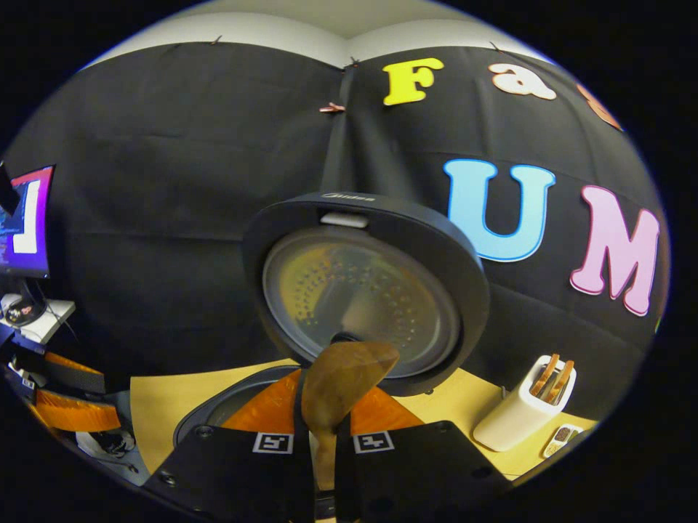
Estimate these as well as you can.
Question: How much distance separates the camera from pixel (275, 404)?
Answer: approximately 86 millimetres

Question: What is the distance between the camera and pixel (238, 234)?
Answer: approximately 942 millimetres

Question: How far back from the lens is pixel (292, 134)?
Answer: approximately 865 millimetres

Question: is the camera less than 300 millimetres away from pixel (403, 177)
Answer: no

